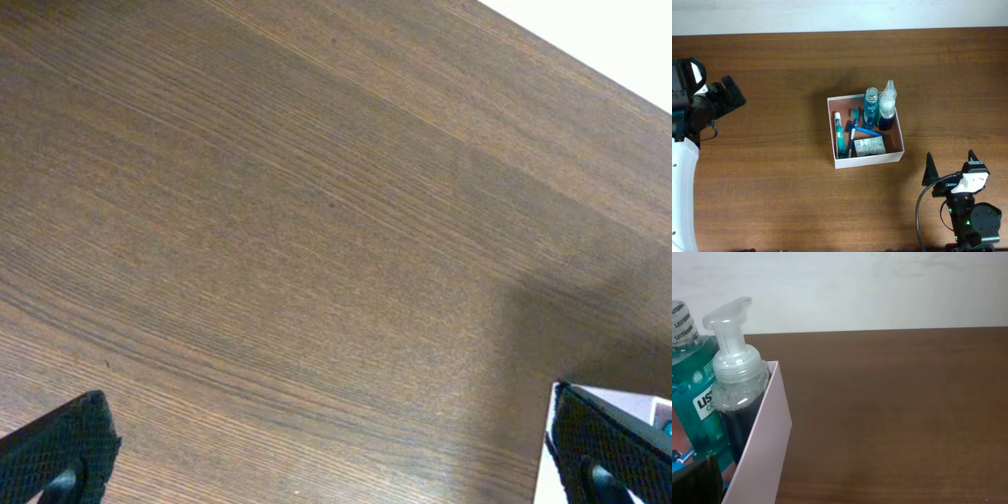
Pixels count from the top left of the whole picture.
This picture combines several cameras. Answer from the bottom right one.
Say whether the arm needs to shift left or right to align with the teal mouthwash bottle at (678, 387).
left

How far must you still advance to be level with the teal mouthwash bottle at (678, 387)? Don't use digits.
fourteen centimetres

